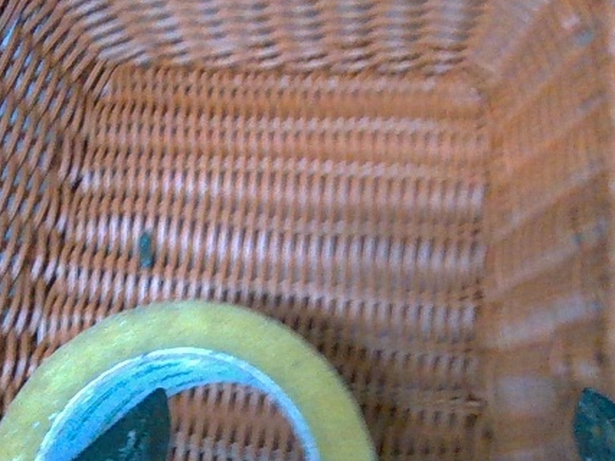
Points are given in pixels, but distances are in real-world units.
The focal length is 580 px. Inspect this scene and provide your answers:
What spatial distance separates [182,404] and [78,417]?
0.050 metres

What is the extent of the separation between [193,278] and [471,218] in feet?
0.356

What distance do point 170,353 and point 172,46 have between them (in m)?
0.151

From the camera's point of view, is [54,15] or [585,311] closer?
[585,311]

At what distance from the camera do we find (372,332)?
0.205m

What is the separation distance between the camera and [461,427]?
0.189m

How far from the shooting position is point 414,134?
0.768 ft

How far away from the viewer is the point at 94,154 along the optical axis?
250 mm

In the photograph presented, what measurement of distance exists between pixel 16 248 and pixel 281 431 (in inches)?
4.82

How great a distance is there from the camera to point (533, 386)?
6.70 inches

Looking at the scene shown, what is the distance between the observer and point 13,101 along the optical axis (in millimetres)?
227

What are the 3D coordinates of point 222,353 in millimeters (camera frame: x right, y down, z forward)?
(-24, 34, 157)

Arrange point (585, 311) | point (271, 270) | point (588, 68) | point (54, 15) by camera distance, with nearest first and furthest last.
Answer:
point (585, 311), point (588, 68), point (271, 270), point (54, 15)

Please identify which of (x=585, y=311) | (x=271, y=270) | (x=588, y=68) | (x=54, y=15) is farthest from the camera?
(x=54, y=15)

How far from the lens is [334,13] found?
23.5 cm

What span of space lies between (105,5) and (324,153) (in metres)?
0.111

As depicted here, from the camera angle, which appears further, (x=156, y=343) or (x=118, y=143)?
(x=118, y=143)

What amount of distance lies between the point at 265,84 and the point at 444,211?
95mm

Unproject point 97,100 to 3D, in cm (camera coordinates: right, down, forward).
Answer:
(-9.3, -5.7, 26.0)

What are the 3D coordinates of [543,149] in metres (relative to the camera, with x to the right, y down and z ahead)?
(0.081, -0.028, 0.197)

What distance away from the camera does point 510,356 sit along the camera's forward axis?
183mm

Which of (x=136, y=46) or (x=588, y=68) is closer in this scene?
(x=588, y=68)

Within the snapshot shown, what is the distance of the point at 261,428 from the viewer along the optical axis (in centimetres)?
19.7
